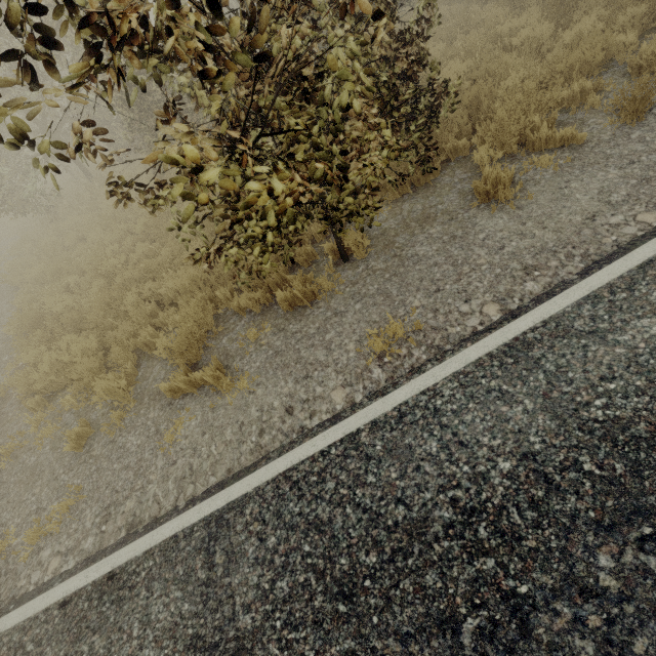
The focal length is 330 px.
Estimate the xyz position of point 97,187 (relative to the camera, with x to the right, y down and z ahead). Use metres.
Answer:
(-10.27, -6.29, 14.63)

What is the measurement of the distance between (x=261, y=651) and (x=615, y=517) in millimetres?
2701

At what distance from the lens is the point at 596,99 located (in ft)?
16.6

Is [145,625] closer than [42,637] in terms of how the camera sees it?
Yes

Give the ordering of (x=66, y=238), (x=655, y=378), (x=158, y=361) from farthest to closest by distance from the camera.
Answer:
(x=66, y=238) > (x=158, y=361) > (x=655, y=378)

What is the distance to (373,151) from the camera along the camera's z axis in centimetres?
301

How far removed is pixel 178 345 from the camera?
4.82 metres

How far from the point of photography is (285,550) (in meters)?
2.86

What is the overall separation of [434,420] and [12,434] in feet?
24.5

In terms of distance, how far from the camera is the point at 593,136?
477 centimetres

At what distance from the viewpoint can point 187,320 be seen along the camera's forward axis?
5.38 metres

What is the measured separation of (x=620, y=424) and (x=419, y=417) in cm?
149

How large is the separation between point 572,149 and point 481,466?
4895mm

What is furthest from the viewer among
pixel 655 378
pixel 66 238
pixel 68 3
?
pixel 66 238

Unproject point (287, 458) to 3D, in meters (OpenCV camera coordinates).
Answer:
(-0.42, 1.37, 3.43)

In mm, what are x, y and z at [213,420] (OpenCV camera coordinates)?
(-1509, 1225, 4332)

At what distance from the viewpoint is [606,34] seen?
545 cm

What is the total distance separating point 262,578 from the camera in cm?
279

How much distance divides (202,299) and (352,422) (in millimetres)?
3799

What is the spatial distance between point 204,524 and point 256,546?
0.70 metres

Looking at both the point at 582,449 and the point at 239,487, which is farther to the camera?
the point at 239,487

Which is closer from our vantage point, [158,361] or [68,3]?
[68,3]

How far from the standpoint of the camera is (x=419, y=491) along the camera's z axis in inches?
107
